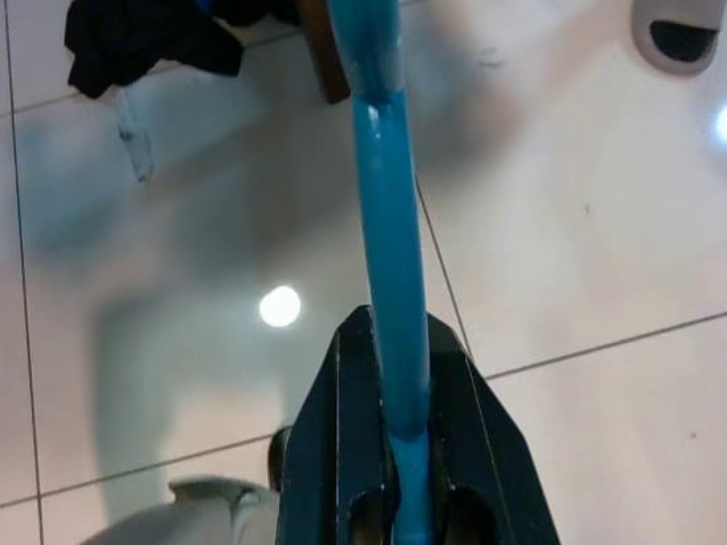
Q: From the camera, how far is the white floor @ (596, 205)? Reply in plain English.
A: I'd estimate 29.2 in.
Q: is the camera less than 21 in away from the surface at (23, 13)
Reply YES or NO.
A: NO
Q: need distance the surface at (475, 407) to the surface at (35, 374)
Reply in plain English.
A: Estimated: 32.7 in.
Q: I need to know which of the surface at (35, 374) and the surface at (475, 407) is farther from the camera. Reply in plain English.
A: Looks like the surface at (35, 374).
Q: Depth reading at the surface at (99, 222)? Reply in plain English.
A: Around 31.8 in.
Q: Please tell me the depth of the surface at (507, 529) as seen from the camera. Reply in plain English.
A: The depth is 2.5 in.
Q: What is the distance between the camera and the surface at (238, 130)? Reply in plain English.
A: Depth: 32.5 in.
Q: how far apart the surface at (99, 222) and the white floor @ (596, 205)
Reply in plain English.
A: 28.5 in or so.
